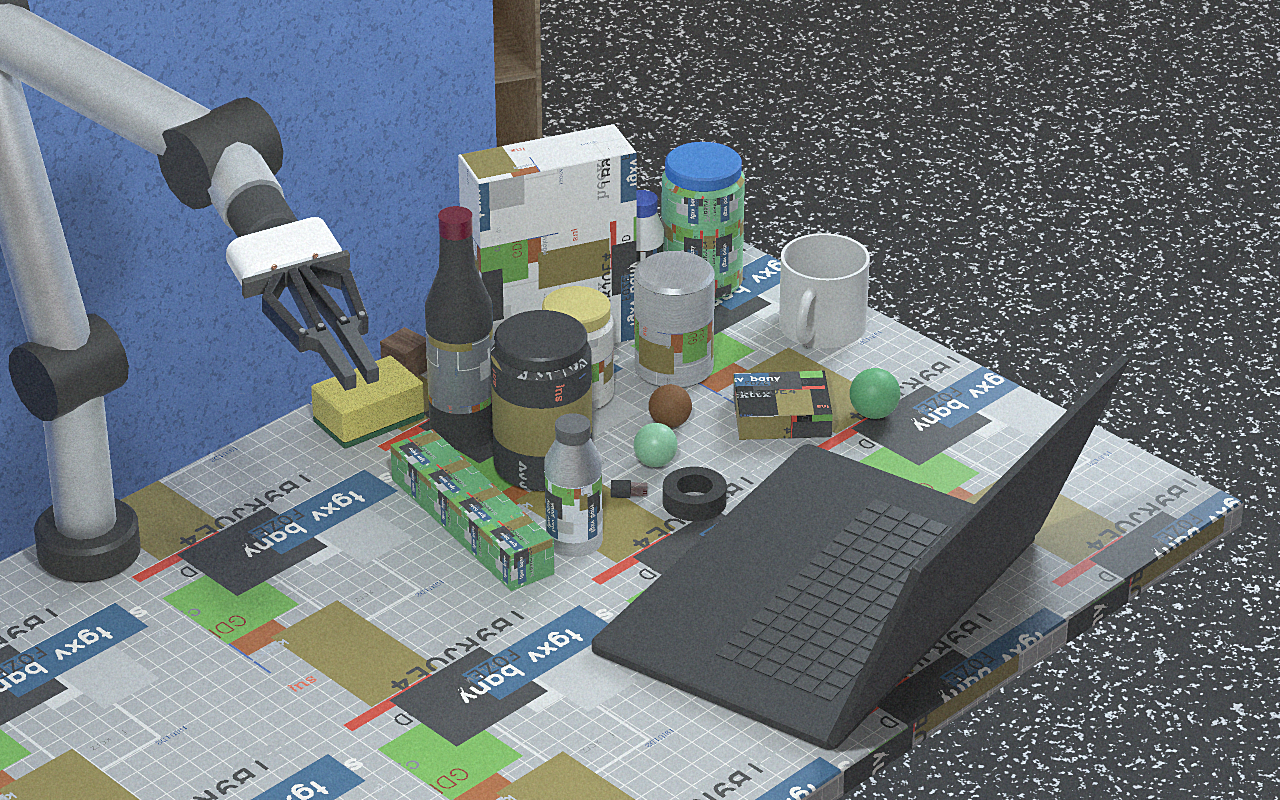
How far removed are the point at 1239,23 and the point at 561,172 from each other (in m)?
2.610

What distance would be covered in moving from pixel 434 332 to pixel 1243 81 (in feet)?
8.476

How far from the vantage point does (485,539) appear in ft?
9.815

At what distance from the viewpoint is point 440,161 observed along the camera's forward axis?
3.659 metres

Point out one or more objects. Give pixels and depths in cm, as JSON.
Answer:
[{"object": "jar", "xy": [706, 209], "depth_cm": 329.9}]

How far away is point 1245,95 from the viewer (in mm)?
5348

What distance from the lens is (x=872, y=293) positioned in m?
4.879

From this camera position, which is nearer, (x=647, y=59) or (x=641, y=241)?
(x=641, y=241)

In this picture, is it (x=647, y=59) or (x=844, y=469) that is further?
(x=647, y=59)

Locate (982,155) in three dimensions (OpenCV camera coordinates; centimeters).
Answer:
(51.1, -36.5, 519.6)

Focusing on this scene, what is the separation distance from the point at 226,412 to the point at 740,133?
1.814 m

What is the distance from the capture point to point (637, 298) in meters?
3.205

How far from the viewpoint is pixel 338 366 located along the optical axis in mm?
2593

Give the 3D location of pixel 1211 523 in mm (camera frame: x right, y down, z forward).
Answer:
(503, 109, 3067)

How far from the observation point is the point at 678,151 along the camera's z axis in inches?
131.00

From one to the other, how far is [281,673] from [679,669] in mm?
331

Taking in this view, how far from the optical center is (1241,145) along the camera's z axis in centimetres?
522.1

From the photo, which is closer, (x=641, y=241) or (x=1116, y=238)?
(x=641, y=241)
